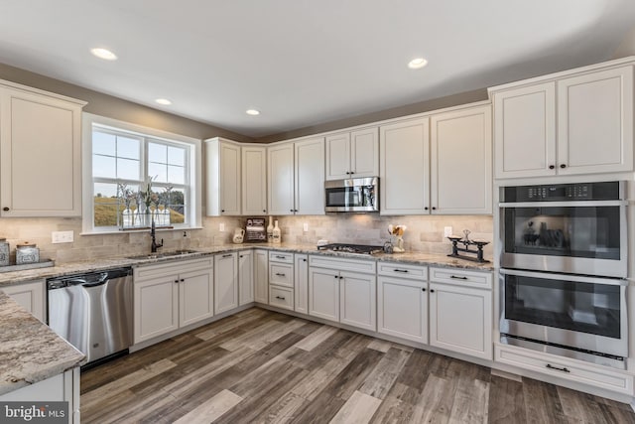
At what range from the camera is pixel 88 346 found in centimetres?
253

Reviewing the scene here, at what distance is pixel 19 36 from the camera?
2119mm

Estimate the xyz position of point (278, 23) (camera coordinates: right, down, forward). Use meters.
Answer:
(-0.27, -1.29, 1.99)

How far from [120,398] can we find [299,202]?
2.78 meters

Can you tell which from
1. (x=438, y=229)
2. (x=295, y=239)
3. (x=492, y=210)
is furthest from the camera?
(x=295, y=239)

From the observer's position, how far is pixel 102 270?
2619 millimetres

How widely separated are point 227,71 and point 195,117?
1497 millimetres

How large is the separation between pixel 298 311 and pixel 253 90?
2692 millimetres

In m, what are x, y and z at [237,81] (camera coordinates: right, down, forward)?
(-0.79, -1.28, 2.87)

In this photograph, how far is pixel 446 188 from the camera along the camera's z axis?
9.78 ft

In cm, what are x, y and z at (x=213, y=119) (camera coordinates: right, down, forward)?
(-143, -128, 402)

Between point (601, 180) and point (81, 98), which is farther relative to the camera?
point (81, 98)

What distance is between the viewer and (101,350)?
2.61 m

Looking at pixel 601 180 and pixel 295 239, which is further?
pixel 295 239

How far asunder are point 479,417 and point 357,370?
94 cm

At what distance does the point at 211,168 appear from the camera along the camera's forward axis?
4.10 meters

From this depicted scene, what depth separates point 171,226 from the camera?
3.71 meters

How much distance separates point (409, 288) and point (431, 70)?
6.84 ft

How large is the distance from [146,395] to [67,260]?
1614 mm

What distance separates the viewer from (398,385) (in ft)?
7.64

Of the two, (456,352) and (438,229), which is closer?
(456,352)

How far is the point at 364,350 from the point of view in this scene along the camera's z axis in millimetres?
2936

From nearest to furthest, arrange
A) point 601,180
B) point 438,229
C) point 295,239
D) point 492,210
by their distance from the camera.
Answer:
point 601,180, point 492,210, point 438,229, point 295,239
